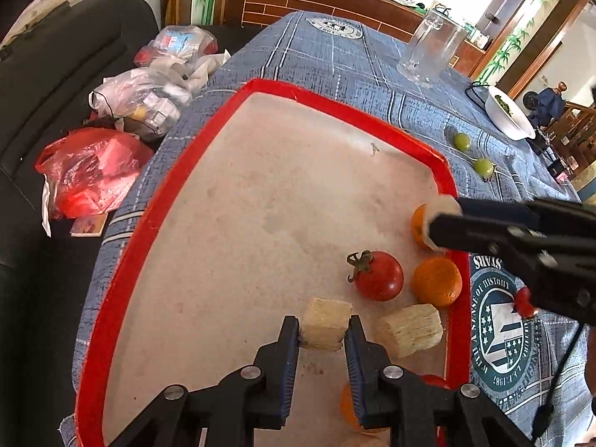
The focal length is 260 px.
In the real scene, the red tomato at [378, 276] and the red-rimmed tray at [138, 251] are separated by 5.2 inches, point to point.
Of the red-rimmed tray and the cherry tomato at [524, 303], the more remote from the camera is the cherry tomato.
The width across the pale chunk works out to 0.8 inches.
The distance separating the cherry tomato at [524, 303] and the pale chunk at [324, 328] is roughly 8.7 inches.
